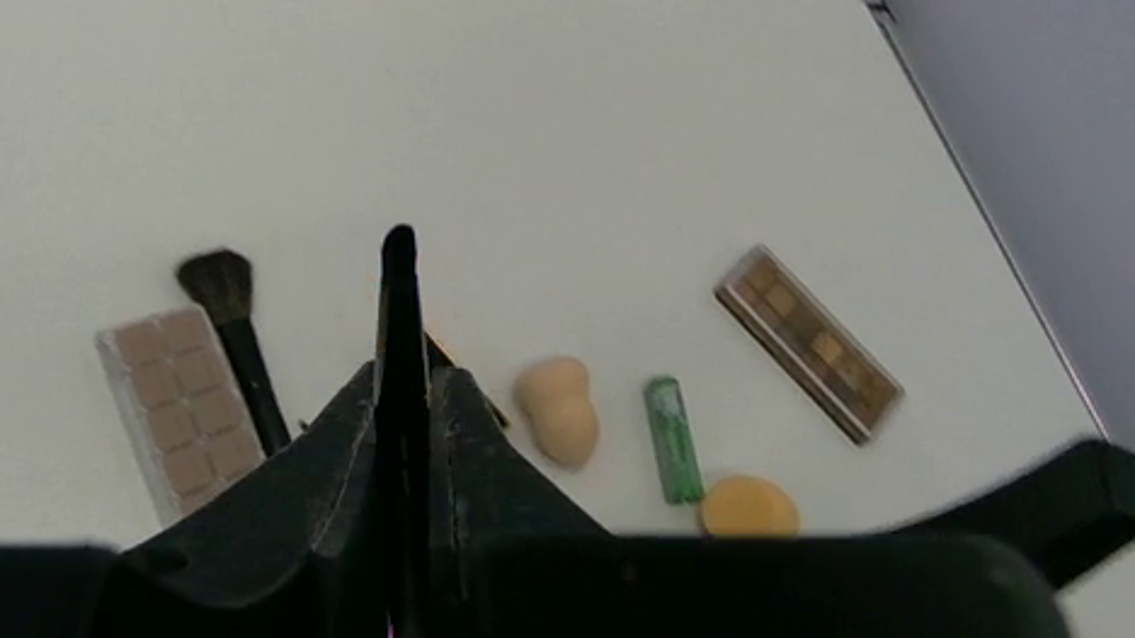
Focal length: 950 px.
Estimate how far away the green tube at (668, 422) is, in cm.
50.1
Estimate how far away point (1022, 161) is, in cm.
73.2
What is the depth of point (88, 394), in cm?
42.8
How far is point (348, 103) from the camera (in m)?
0.549
